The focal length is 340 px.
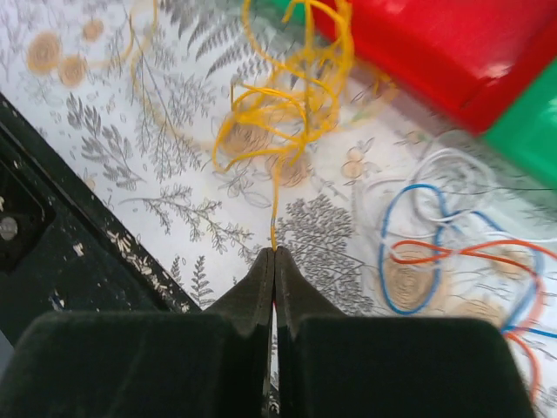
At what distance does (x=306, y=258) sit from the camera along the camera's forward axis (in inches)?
8.69

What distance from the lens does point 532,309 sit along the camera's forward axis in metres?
0.184

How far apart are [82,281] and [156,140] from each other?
0.424ft

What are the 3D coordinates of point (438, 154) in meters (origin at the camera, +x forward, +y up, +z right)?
(0.203, 0.035, 0.095)

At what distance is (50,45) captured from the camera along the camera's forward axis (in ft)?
0.989

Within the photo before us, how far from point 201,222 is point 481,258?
0.179 m

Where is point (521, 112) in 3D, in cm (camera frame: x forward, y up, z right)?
(15.2, 4.5, 10.9)

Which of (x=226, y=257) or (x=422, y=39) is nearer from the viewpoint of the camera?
(x=422, y=39)

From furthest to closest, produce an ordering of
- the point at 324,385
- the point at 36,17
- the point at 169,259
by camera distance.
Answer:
the point at 36,17 > the point at 169,259 > the point at 324,385

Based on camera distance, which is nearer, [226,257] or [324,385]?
[324,385]

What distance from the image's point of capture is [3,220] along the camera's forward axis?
295mm

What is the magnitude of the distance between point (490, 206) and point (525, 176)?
2.4cm

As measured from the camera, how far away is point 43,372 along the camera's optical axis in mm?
31

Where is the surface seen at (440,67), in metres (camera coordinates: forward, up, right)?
(0.168, 0.072, 0.080)

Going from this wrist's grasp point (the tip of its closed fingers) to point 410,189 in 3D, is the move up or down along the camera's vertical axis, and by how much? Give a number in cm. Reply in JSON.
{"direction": "up", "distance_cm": 3.3}

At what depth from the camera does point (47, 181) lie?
0.973 ft

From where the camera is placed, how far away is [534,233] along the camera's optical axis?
186 millimetres

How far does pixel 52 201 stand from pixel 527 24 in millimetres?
364

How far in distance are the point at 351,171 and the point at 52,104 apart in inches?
10.40

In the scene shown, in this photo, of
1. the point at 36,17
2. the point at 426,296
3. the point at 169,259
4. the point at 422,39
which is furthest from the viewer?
the point at 36,17

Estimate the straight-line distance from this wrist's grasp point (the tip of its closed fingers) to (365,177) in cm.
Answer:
9.5

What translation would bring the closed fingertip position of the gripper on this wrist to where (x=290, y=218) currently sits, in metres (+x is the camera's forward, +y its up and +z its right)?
(0.077, 0.016, 0.009)

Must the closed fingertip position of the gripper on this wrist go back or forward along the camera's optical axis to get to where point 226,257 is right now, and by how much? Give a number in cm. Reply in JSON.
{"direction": "forward", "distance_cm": 8.7}

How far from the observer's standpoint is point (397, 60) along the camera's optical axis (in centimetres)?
18.0

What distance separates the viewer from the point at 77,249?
0.280m

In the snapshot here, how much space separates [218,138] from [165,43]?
0.093m
